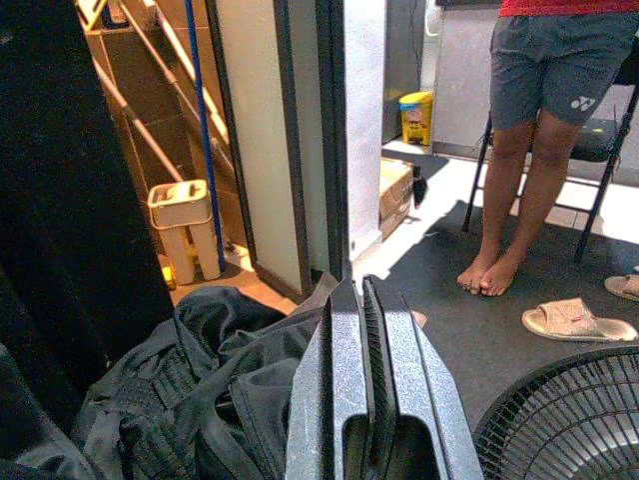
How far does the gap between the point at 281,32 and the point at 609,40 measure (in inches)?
31.19

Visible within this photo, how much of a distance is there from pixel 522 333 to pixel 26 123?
119.0 cm

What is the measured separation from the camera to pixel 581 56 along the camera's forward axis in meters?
1.005

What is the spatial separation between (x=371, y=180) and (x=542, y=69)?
56.1cm

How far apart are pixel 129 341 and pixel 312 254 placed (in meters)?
0.791

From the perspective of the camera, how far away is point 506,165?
4.079 ft

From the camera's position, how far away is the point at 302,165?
1.049 m

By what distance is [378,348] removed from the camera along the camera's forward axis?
0.081 meters

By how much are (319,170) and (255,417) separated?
88.3 centimetres

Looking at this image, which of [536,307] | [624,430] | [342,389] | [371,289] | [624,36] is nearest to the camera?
[342,389]

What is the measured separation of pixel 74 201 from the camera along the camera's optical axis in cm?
38.0

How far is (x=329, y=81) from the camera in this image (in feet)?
3.316

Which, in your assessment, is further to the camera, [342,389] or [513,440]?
[513,440]

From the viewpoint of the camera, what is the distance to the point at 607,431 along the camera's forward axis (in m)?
0.337

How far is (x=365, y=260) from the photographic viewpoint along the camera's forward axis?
140.1cm

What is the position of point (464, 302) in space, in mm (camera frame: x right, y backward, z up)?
(455, -1238, -204)

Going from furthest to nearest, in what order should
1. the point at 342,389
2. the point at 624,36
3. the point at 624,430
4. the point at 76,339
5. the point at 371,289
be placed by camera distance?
1. the point at 624,36
2. the point at 76,339
3. the point at 624,430
4. the point at 371,289
5. the point at 342,389

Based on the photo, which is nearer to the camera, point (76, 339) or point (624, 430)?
point (624, 430)

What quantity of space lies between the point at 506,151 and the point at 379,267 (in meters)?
0.551

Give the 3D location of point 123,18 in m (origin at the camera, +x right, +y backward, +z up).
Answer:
(-0.602, -1.233, 0.674)

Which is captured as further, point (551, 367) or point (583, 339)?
point (583, 339)

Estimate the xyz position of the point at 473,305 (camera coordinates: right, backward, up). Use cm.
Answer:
(47.8, -122.7, -21.1)

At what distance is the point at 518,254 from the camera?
1.271 m
